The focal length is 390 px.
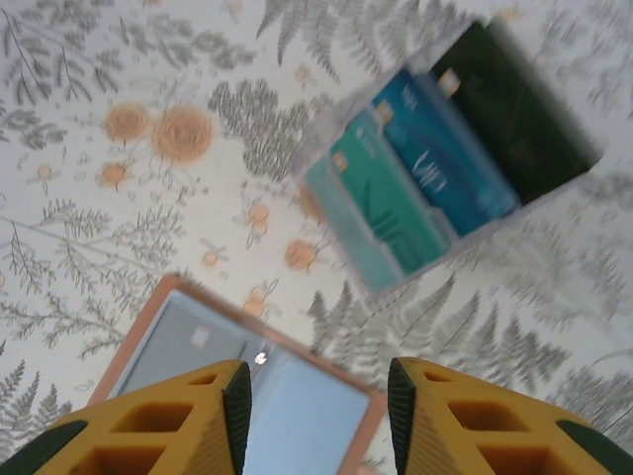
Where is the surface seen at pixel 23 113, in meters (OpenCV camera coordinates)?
(-0.209, -0.088, 0.274)

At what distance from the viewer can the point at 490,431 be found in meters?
0.060

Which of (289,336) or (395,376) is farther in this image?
(289,336)

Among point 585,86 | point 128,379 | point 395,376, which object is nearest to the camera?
point 395,376

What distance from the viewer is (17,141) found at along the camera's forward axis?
0.271 m

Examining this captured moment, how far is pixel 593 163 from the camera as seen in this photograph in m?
0.175

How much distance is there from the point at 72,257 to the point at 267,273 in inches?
5.13

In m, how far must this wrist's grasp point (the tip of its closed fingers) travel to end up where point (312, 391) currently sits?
0.154

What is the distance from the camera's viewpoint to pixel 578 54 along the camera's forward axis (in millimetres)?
266

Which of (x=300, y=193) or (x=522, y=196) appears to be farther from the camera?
(x=300, y=193)

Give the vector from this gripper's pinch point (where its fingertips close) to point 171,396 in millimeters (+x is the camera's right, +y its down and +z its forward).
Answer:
(-28, -4, -21)

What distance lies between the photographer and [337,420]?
0.762 feet

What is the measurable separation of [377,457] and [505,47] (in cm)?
23.2

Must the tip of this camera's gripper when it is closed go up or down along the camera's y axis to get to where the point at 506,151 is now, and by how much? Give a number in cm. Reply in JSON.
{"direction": "up", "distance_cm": 7.7}

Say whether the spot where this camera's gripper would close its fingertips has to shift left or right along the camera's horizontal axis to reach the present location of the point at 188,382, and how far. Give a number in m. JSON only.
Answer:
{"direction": "left", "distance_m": 0.026}

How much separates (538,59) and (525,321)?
17.8 cm

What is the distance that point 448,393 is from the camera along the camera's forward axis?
0.237ft

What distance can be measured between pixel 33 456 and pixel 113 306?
214 mm

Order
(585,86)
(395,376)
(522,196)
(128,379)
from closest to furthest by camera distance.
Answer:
(395,376) → (522,196) → (128,379) → (585,86)

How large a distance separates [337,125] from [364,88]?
1.28 inches

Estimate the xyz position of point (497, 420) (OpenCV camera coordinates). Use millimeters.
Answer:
(33, 33, 70)

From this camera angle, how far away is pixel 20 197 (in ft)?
0.866

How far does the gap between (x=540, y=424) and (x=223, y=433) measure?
0.054 m

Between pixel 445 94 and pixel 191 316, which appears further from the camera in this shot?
pixel 191 316

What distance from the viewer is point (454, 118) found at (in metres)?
0.199

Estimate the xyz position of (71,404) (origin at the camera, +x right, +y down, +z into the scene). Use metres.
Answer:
(-0.153, 0.104, 0.240)

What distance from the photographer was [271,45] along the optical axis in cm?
27.6
